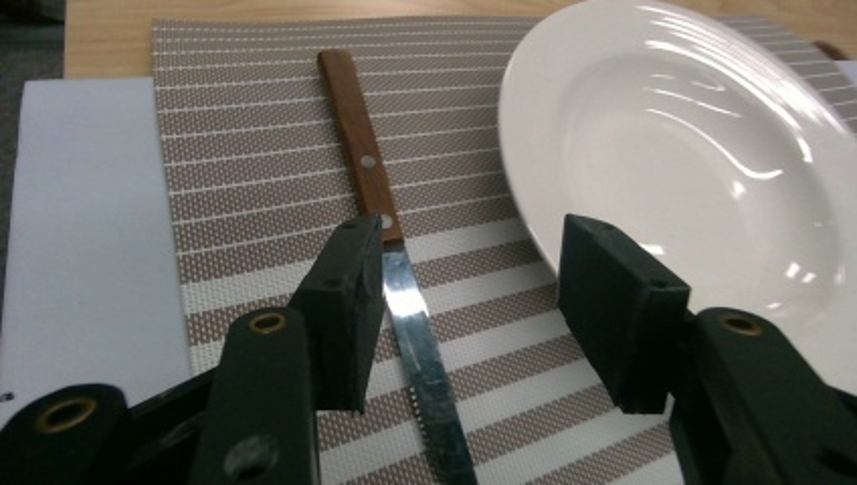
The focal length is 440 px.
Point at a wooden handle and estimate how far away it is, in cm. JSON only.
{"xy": [338, 67], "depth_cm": 20.1}
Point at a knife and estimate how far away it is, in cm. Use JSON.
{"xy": [433, 399], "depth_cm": 16.1}
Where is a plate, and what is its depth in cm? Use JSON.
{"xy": [670, 136], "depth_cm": 23.8}
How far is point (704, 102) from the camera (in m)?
0.241
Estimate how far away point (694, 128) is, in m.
0.241
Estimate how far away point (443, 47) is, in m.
0.242
